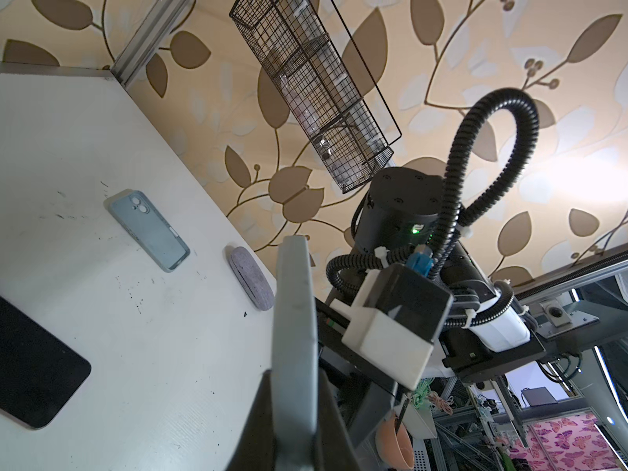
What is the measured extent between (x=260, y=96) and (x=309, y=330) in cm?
66.2

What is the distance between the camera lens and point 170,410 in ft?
1.193

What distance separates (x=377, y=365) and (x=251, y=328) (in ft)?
1.666

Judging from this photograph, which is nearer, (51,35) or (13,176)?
(13,176)

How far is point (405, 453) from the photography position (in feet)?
2.658

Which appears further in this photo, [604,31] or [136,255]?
[604,31]

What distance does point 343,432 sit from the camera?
0.066 meters

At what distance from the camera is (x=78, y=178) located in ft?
1.295

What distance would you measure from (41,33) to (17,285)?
403mm

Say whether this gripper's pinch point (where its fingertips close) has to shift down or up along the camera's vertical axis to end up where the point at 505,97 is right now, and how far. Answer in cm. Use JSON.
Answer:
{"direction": "up", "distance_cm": 11.7}

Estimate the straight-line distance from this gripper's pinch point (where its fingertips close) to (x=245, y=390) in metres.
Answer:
0.475

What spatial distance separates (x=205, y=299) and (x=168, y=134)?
449 mm

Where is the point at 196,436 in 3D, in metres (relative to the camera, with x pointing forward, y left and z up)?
(0.378, 0.177, -0.281)

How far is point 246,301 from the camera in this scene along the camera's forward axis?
23.71 inches

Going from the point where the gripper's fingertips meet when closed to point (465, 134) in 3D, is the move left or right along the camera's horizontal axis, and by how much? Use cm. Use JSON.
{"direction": "right", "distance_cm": 8.7}

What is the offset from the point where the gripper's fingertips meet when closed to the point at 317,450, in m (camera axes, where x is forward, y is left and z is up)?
(-0.030, -0.009, 0.002)

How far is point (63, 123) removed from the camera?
41.5cm

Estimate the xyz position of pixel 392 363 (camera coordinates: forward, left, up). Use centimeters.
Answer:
(12.1, -3.5, -5.4)

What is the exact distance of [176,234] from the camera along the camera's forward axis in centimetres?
51.0

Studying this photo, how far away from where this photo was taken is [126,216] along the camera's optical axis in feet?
1.426

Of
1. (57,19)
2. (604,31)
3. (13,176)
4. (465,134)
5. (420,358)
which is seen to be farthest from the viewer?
(604,31)

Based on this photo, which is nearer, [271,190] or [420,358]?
[420,358]

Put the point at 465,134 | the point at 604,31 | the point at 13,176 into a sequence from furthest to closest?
the point at 604,31, the point at 13,176, the point at 465,134

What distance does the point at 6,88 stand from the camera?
36.3 cm

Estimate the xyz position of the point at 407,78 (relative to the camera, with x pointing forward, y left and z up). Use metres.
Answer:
(0.574, -0.195, 0.311)

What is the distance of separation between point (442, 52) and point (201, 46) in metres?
0.525

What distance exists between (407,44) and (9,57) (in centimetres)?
71.2
